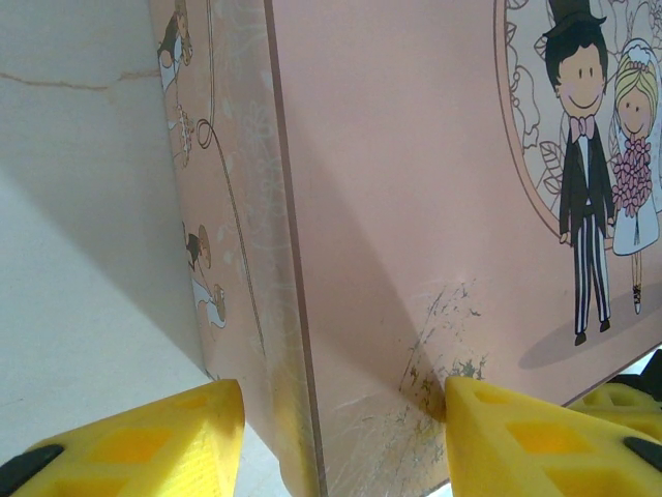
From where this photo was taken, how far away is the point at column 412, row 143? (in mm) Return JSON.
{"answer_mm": 81}
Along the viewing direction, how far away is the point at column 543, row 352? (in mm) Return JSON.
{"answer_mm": 112}
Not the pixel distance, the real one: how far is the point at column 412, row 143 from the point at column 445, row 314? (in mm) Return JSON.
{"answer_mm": 38}
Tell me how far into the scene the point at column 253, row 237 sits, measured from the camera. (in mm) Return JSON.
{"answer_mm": 77}
